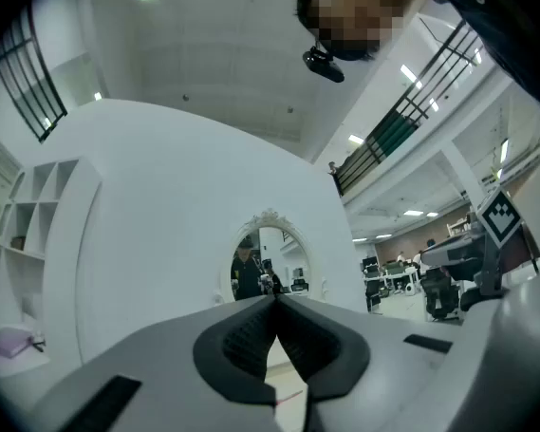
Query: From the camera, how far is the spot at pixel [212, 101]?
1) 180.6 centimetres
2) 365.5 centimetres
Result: 2
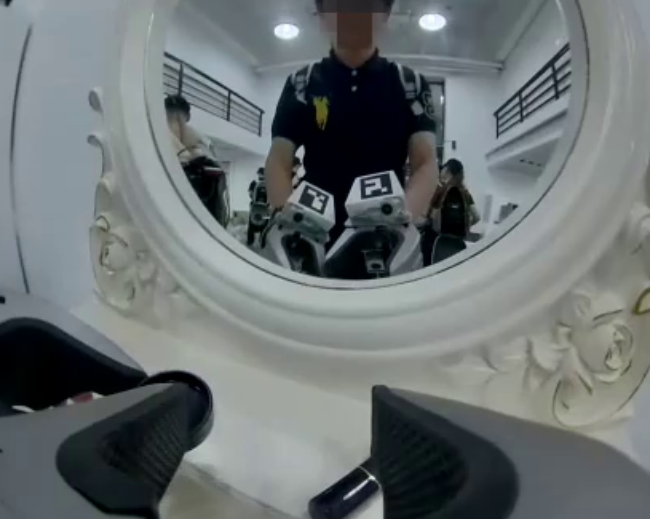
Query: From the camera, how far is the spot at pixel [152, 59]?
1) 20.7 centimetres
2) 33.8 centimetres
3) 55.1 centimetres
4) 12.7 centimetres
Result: 1
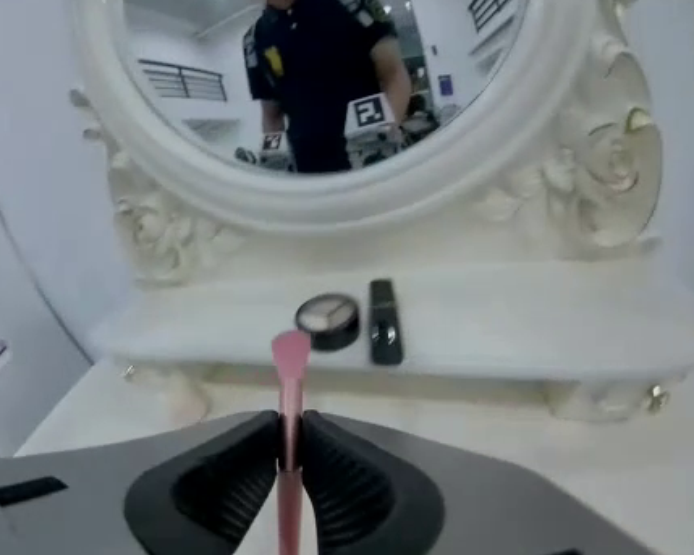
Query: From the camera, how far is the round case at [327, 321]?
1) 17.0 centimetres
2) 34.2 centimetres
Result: 1
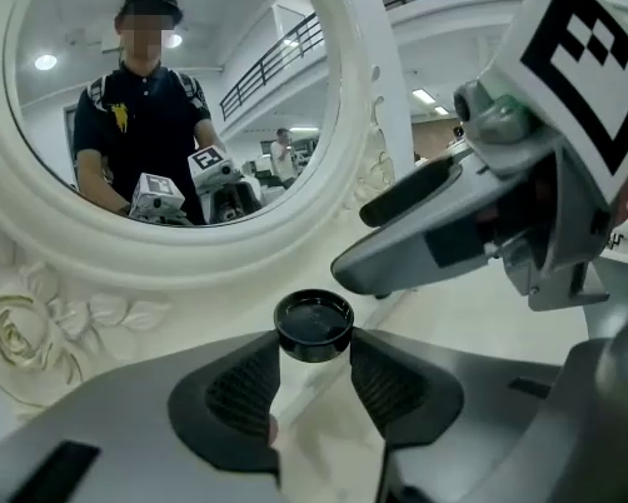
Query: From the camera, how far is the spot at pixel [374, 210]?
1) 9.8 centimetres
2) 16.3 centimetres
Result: 2
